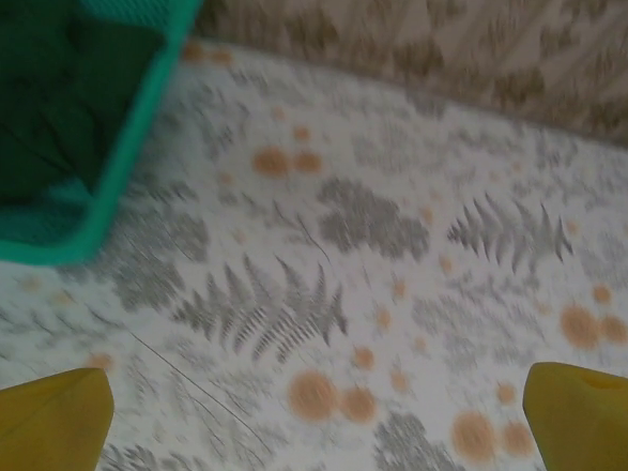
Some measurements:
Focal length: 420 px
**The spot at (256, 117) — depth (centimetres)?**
47.1

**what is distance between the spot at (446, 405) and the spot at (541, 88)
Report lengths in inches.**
16.8

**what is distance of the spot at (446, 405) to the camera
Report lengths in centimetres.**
37.2

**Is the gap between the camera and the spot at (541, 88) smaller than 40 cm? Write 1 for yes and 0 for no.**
0

